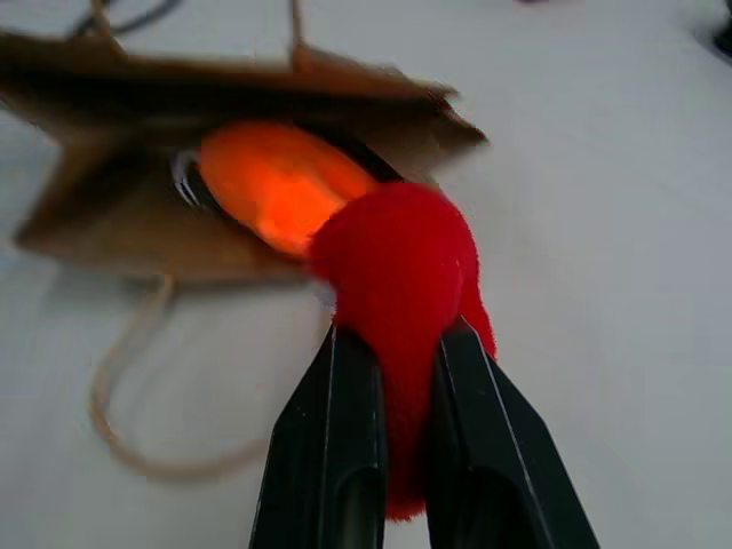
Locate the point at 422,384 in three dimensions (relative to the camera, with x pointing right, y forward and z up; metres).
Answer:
(0.009, 0.066, -0.016)

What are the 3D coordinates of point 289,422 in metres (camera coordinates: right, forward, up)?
(-0.009, 0.060, -0.020)

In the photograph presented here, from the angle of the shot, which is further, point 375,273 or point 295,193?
point 295,193

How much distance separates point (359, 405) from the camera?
6.0 centimetres

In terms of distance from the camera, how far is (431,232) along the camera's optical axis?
0.080 metres

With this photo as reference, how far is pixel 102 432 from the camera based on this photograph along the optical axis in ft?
0.608

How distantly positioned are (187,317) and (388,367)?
180 millimetres

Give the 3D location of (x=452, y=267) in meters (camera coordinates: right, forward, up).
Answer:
(0.016, 0.078, 0.001)

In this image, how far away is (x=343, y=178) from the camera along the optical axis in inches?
8.92

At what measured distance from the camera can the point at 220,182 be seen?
22.3 cm

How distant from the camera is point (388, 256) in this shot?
0.074 m

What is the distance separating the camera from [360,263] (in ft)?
0.250

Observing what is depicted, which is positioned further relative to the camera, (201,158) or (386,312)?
(201,158)

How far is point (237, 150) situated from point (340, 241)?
16.1 cm

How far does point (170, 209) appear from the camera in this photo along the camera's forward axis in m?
0.235

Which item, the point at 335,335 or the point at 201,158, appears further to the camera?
the point at 201,158

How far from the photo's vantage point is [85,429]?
0.608 ft

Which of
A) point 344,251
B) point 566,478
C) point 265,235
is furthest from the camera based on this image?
point 265,235

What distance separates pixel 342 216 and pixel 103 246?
0.158 metres

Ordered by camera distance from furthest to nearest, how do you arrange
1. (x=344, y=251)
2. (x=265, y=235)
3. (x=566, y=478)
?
(x=265, y=235) > (x=344, y=251) > (x=566, y=478)

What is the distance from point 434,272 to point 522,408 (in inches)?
0.95
